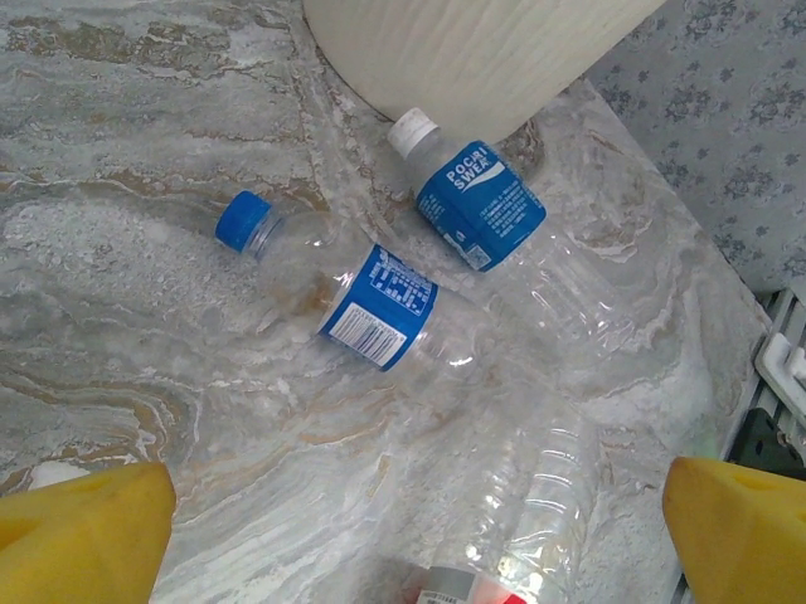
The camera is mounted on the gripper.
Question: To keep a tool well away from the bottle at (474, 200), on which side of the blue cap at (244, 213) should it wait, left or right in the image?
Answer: Left

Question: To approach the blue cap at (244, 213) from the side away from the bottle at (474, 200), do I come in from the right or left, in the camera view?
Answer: Left

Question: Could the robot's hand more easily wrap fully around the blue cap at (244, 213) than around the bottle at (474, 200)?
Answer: Yes

